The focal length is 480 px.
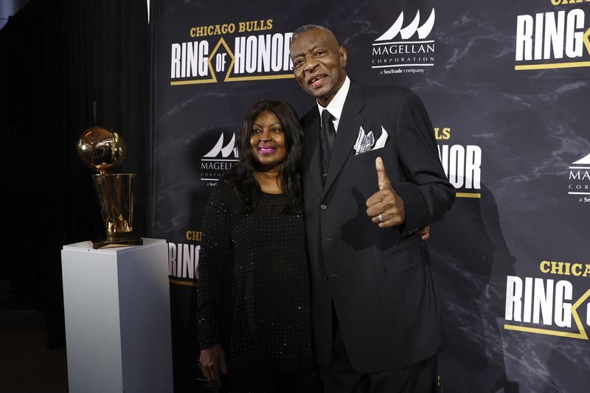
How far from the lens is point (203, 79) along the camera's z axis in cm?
293

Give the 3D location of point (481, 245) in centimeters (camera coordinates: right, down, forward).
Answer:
(93, 24, 237)

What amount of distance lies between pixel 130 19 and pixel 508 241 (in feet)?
8.93

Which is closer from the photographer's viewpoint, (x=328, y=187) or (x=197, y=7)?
(x=328, y=187)

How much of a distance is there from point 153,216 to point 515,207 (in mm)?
2123

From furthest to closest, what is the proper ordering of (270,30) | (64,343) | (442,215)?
(64,343) > (270,30) > (442,215)

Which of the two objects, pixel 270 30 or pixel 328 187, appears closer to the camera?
pixel 328 187

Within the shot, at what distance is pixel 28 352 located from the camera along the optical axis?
340 centimetres

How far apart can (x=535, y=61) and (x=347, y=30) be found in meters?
0.94

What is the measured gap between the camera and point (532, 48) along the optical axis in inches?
89.0

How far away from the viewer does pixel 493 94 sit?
2.33 metres

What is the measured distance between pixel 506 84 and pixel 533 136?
0.28 metres

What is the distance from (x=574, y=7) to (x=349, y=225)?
1.60 m

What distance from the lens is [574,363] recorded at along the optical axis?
2240mm

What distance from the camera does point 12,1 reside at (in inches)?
198

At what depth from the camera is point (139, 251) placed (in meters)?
2.25

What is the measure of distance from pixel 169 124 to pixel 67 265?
115 cm

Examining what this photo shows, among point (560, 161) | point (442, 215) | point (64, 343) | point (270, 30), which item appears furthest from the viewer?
point (64, 343)

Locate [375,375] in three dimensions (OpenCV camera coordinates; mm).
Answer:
(263, 588, 1571)

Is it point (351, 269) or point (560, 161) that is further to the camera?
point (560, 161)

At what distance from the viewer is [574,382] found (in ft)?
7.36

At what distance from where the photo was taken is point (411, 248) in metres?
1.54

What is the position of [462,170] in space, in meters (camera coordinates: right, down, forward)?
(0.83, -0.13, 2.39)
